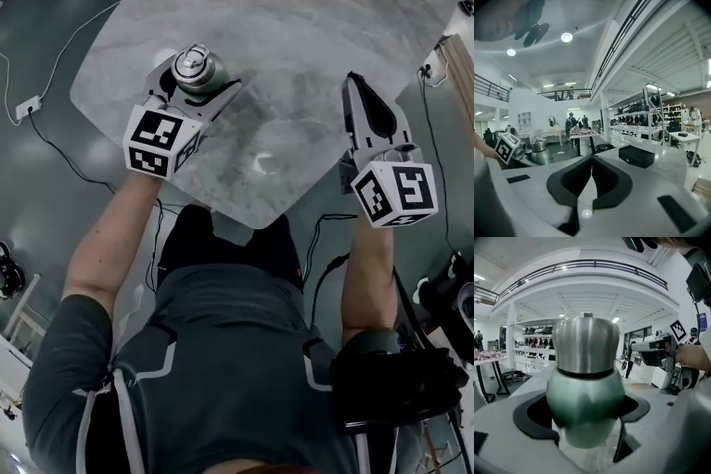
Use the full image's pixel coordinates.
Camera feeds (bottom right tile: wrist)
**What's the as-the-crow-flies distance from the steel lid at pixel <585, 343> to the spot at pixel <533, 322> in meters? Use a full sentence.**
The straight-line distance between the steel lid at pixel <585, 343> and the spot at pixel <533, 322> is 2.43 meters.

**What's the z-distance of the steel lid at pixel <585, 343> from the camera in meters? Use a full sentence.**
The distance from the camera to the steel lid at pixel <585, 343> is 0.08 meters.

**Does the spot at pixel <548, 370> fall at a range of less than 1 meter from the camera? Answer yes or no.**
yes

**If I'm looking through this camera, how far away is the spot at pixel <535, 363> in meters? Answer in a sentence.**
The distance from the camera to the spot at pixel <535, 363> comes out to 1.67 meters.

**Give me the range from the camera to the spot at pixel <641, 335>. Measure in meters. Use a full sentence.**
From the viewpoint of this photo, the spot at pixel <641, 335> is 3.94 meters away.

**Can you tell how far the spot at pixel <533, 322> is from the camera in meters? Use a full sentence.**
Along the camera's viewing axis, the spot at pixel <533, 322> is 1.51 meters out.

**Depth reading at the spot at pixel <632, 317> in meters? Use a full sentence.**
From where the picture was taken, the spot at pixel <632, 317> is about 3.25 meters away.

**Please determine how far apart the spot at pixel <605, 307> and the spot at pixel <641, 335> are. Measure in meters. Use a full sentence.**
The segment joining the spot at pixel <605, 307> and the spot at pixel <641, 335> has a length of 2.95 meters.

